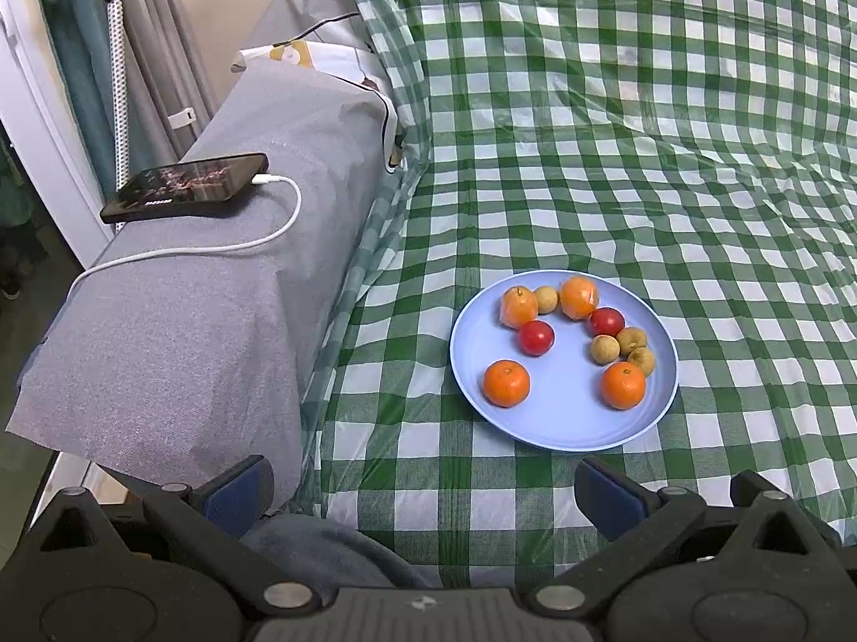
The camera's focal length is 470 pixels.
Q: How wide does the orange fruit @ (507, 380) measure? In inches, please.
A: 1.4 in
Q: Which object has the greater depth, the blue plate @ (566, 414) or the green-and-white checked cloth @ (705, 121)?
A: the green-and-white checked cloth
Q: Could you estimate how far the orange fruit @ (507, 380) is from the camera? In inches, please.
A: 13.8 in
